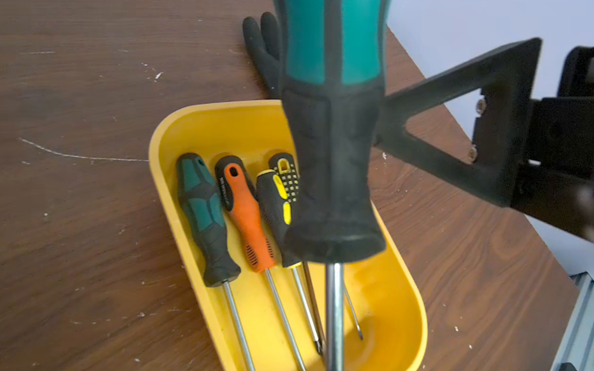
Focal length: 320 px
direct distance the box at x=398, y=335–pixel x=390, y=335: 0.4 in.
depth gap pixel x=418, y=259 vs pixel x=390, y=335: 3.8 in.
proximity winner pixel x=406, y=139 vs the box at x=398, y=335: Pixel x=406, y=139.
